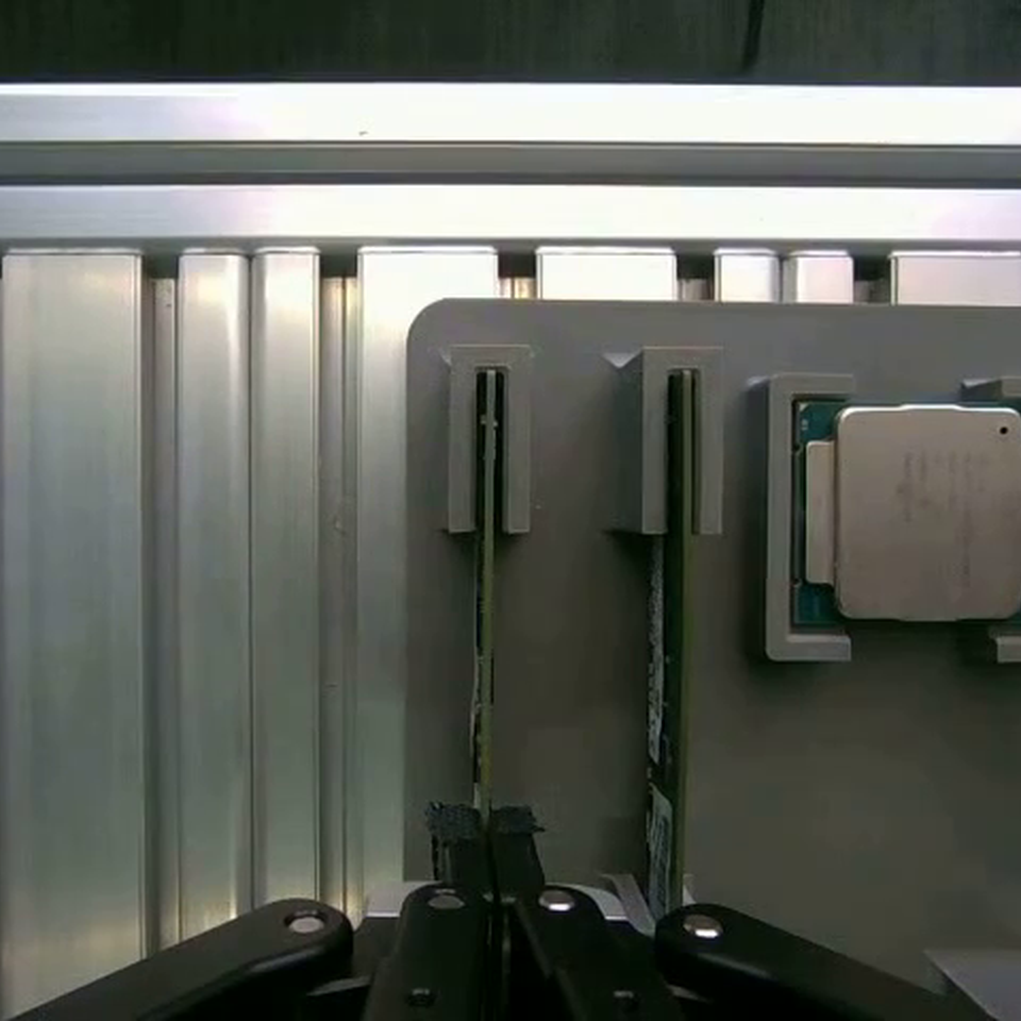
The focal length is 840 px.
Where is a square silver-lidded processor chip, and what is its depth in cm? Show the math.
Pixel: (926, 473)
Edges: (929, 407), (929, 620)
Span in the image = 620 - 407 = 213 px
Physical span: about 4.2 cm
Depth = focal length * physical span / span in the image = 840 * 4.2 / 213 = 16.6 cm
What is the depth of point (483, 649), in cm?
16.1
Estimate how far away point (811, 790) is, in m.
0.18
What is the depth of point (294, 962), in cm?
9.4
